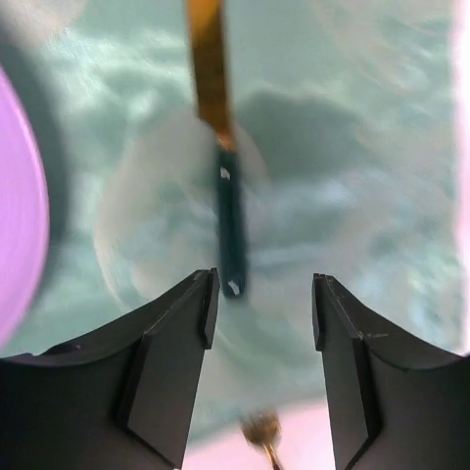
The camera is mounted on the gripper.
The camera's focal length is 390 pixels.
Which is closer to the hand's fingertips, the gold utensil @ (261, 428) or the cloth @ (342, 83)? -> The cloth.
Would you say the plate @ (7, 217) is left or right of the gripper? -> Left.
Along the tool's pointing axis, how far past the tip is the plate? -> 24 millimeters.
